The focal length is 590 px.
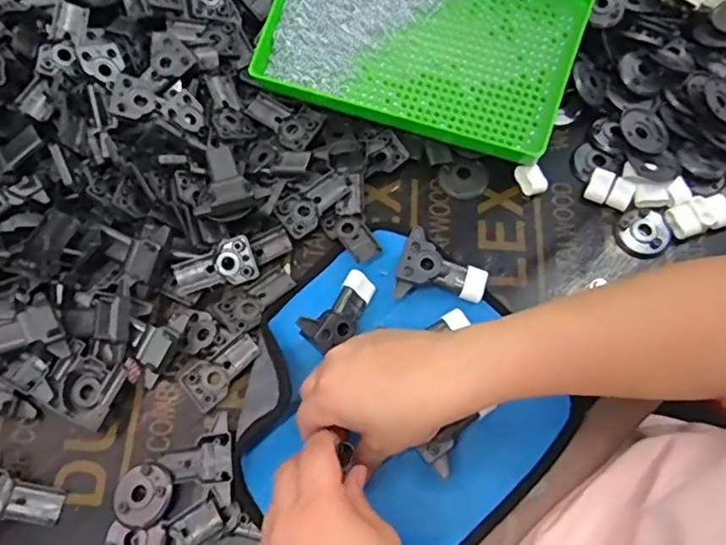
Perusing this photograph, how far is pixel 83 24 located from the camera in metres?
0.463

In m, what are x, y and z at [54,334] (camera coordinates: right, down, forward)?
(-0.216, 0.044, 0.412)

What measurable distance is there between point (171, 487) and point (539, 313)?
26.8cm

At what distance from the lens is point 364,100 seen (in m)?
0.487

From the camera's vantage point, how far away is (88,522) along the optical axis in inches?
15.67

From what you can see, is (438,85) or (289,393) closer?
(289,393)

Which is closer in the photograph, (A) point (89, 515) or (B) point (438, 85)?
(A) point (89, 515)

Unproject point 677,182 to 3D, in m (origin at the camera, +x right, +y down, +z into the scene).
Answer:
(0.244, -0.070, 0.456)

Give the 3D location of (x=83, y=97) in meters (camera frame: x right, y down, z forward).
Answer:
(-0.213, -0.133, 0.447)

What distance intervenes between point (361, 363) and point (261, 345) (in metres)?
0.103

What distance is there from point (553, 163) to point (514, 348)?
0.211 metres

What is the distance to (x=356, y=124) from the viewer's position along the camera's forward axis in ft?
1.611

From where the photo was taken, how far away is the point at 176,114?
46.1 cm

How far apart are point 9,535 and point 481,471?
316 mm

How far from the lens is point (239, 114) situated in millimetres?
485

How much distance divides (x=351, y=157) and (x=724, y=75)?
318 millimetres

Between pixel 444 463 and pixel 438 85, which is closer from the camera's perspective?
pixel 444 463

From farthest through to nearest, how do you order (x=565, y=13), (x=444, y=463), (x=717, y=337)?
(x=565, y=13) > (x=444, y=463) > (x=717, y=337)

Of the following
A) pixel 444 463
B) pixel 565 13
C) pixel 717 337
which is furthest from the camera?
pixel 565 13

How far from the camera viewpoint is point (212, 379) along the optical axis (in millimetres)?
427

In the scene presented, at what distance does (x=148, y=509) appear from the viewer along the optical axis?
393 mm

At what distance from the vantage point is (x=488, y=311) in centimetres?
43.7

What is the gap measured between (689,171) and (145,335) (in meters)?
0.435
